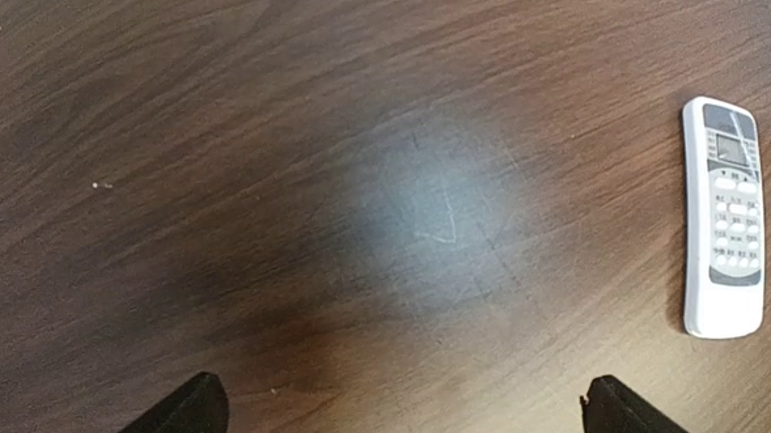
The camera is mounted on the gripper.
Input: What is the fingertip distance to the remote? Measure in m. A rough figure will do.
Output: 0.20 m.
